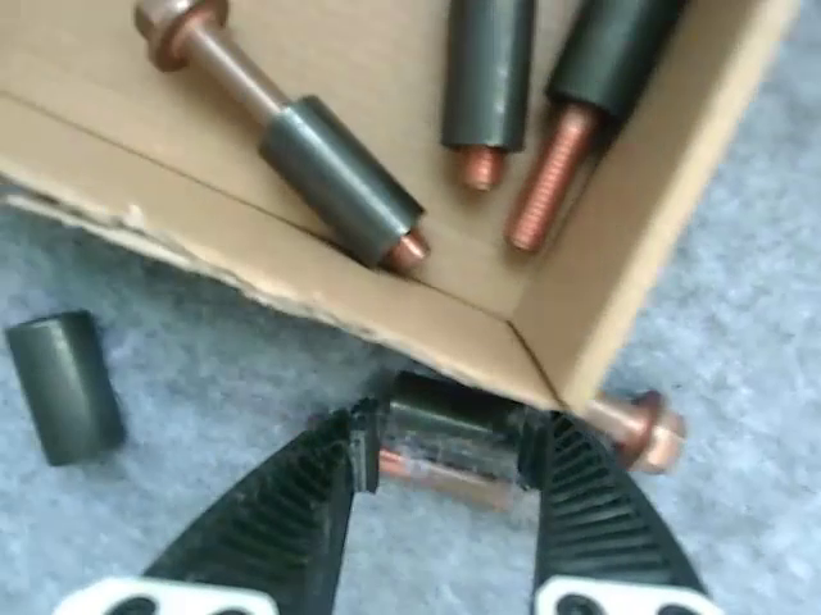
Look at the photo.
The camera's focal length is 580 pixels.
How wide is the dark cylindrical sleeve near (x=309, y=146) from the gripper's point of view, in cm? 1.6
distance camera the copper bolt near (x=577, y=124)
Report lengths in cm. 11.8
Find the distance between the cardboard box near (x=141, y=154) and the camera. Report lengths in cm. 13.4
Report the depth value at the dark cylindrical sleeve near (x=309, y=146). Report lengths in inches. 4.5
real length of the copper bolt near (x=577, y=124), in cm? 3.2
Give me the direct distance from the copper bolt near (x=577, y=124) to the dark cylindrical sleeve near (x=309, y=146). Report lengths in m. 0.054
